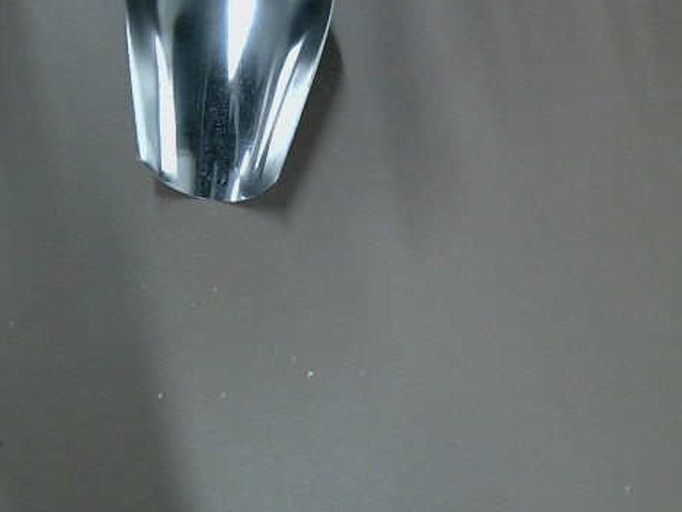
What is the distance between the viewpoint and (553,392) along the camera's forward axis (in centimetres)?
36.3

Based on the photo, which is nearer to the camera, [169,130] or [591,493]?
[169,130]

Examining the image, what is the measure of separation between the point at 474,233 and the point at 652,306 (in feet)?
0.35

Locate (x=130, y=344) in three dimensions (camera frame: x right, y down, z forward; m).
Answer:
(-0.107, 0.045, 0.346)

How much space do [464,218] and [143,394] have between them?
7.51 inches

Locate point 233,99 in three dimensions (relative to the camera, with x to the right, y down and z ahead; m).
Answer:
(-0.053, -0.077, 0.330)

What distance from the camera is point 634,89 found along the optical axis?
0.37m

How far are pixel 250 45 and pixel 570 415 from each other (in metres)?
0.26

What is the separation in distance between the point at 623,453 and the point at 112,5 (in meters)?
0.36

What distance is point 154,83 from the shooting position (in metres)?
0.32

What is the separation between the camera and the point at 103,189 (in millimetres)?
346

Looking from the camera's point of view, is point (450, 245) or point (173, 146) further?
point (450, 245)

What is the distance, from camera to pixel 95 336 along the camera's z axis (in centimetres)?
34.5

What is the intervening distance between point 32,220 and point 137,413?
111 millimetres

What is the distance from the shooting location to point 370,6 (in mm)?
357

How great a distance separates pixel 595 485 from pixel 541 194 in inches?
6.35

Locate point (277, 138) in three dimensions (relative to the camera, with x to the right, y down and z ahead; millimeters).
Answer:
(-31, -58, 331)

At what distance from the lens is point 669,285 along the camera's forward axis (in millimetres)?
368

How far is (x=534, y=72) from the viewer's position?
0.36 meters

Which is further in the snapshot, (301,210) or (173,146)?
(301,210)

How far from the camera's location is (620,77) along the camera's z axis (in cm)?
36.7
